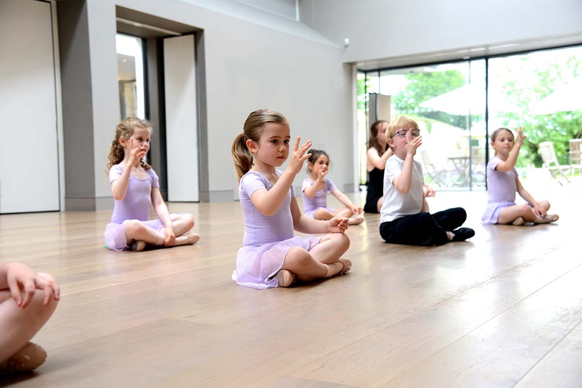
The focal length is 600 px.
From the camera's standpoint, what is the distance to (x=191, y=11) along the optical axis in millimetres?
8688

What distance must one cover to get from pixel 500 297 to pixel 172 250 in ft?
6.60

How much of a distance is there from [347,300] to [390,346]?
56 centimetres

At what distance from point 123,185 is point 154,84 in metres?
6.34

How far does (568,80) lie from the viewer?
562 inches

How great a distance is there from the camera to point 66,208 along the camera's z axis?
301 inches

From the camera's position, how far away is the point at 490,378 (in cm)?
116

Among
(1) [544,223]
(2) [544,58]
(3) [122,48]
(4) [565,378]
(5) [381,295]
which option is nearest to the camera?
(4) [565,378]

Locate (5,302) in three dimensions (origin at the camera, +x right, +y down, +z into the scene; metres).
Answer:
(-0.56, 0.21, 1.19)

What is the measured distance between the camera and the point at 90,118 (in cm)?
729

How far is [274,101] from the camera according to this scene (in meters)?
10.3

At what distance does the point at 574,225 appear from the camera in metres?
4.32

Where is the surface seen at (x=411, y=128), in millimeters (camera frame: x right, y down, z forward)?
(709, -387, 3561)

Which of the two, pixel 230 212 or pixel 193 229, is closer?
pixel 193 229

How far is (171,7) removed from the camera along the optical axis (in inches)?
329

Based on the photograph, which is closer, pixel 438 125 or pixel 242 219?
pixel 242 219

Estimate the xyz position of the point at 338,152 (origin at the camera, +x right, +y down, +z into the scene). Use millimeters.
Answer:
(941, -820, 12000)

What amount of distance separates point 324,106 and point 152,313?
9.99 metres

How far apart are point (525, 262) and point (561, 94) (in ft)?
36.7

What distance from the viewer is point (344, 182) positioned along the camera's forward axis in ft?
40.1

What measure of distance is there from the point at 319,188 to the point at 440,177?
8.31 meters

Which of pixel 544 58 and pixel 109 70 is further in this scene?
pixel 544 58

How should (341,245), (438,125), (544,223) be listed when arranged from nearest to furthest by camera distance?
(341,245), (544,223), (438,125)
